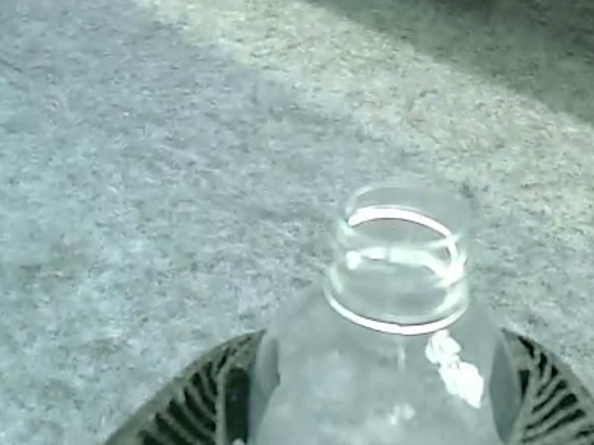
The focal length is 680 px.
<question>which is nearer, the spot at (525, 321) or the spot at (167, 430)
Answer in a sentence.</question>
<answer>The spot at (167, 430) sits closer.</answer>
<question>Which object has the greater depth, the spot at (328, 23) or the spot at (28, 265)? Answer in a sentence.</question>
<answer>The spot at (328, 23) lies farther out.</answer>
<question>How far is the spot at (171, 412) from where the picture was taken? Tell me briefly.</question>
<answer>Depth: 10.6 centimeters.</answer>
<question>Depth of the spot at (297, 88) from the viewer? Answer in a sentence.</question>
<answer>I'd say 32.1 centimeters.</answer>
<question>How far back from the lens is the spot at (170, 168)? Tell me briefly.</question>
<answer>About 28.1 centimeters.</answer>
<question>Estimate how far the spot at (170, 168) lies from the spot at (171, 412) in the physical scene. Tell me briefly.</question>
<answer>Roughly 18.4 centimeters in a straight line.</answer>
